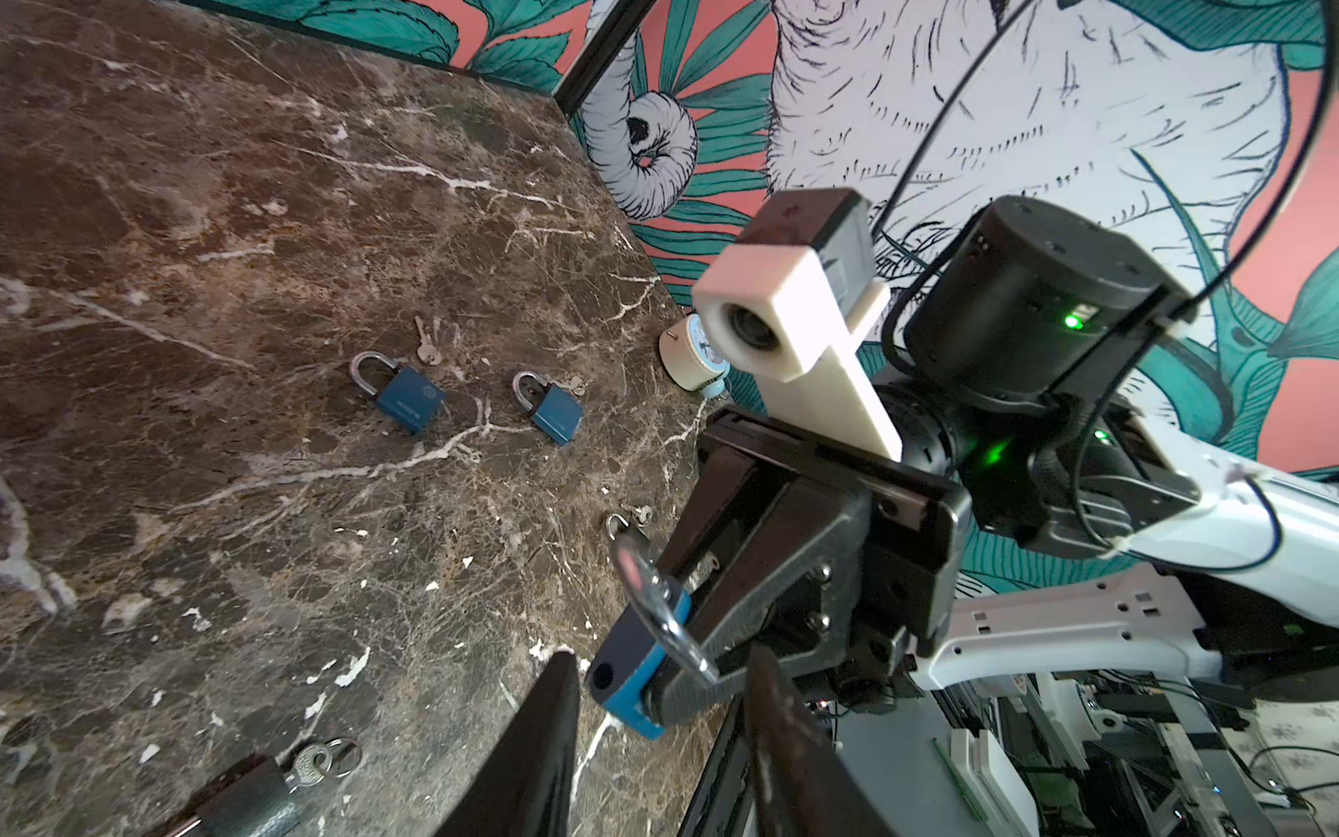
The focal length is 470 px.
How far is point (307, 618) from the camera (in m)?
0.26
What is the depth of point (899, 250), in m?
0.61
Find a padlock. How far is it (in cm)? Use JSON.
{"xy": [411, 399], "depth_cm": 34.1}
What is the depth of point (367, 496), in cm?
30.8
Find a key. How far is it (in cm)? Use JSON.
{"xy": [429, 356], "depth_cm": 38.1}
